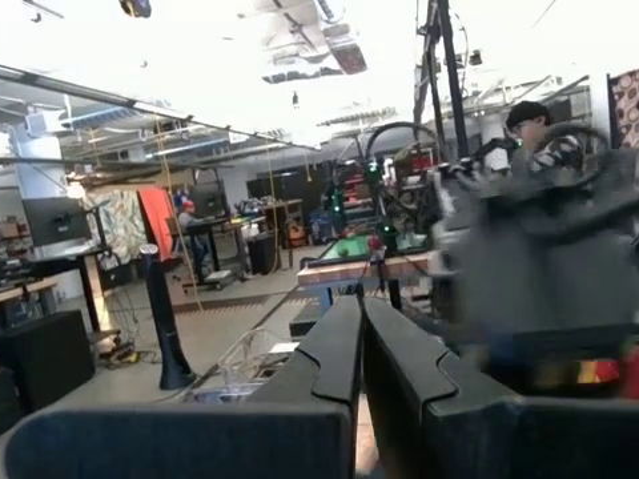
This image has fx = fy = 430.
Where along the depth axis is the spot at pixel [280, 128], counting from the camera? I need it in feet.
17.6
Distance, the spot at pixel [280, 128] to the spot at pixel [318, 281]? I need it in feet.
12.8
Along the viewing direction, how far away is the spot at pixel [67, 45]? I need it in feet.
12.9
